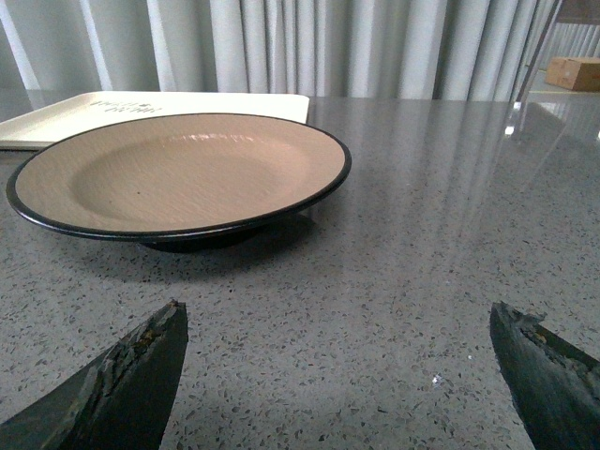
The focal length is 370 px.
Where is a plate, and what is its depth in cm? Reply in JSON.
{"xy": [186, 175], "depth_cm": 31.1}
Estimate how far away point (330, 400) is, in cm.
15.4
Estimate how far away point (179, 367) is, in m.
0.094
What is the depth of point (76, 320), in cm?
19.3
